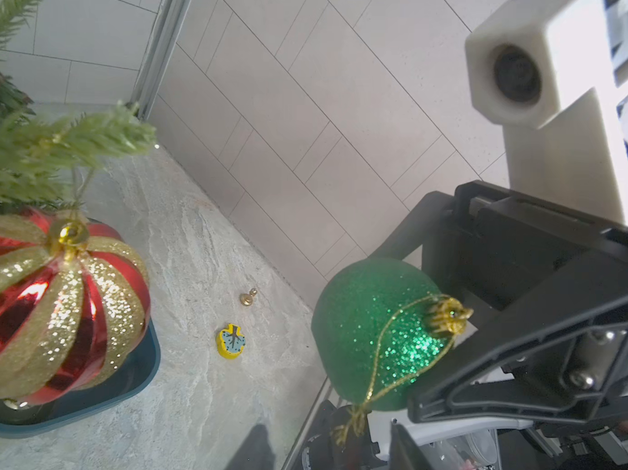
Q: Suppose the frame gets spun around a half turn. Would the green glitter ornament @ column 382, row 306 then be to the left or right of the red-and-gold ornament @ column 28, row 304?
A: Left
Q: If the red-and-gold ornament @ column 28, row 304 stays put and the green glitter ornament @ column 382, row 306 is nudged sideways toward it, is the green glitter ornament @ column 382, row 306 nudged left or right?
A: Left
